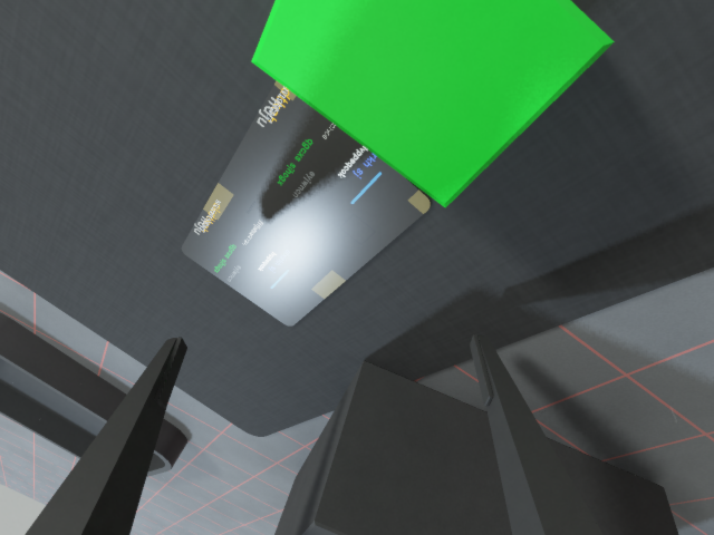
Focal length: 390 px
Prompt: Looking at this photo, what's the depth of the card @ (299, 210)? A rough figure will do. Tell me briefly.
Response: From where the picture was taken, the card @ (299, 210) is about 126 mm away.

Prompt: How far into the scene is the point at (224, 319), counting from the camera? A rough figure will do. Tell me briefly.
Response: Seen from the camera, the point at (224, 319) lies at a depth of 176 mm.

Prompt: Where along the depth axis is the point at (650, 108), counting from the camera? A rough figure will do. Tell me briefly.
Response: The camera sees the point at (650, 108) at a depth of 86 mm.

